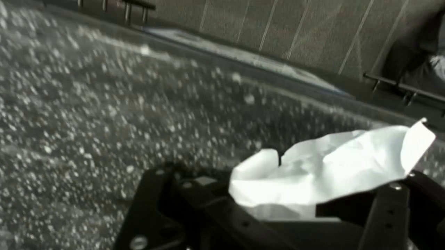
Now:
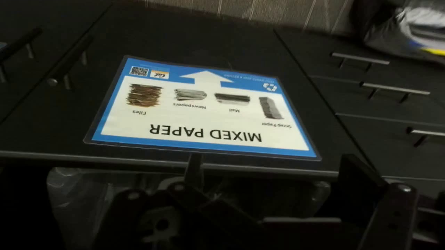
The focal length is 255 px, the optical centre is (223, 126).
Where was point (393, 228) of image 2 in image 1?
on the gripper
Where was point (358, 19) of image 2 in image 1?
[391, 70]
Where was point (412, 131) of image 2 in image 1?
out of view
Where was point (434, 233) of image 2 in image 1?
on the gripper
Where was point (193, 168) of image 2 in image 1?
on the gripper
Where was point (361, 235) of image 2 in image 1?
on the gripper
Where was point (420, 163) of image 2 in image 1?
out of view
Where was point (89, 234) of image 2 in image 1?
hidden
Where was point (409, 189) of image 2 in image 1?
on the gripper
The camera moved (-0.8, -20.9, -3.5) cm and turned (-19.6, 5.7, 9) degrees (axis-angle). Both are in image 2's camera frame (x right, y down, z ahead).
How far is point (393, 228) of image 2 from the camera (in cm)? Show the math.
Same point in image 1: it moves with the camera, so can't triangulate
Depth by eye ≈ 8.3 cm
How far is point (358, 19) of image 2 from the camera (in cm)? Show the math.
Same point in image 1: (391, 70)
Lens distortion: small
With the camera's turn undone = (391, 70) rotated by (19.6, -5.7, -9) degrees = (362, -54)
Disparity in y = -54 - 19 = -73 px
Pixels from centre = -54 - 126 = -180 px
Depth = (focal length * move down - pixels from centre * move ahead) / disparity = (255 * (-20.9) - (-180) * (-3.5)) / (-73) = (-5329.5 - 630) / (-73) = -5959.5 / (-73) = 81.6 cm
